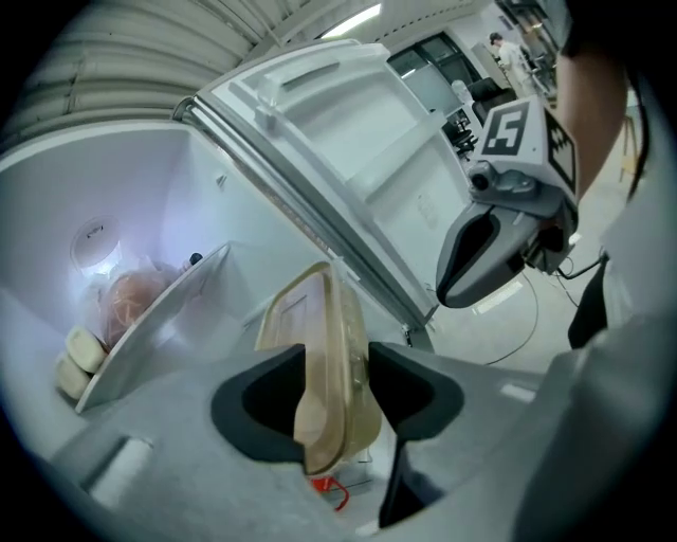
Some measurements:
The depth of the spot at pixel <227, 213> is 288 millimetres.
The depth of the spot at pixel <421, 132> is 315 millimetres.
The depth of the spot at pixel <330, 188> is 270 millimetres.
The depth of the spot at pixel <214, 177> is 245 millimetres.
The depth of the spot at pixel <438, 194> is 382 millimetres.
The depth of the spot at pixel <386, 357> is 71 millimetres.
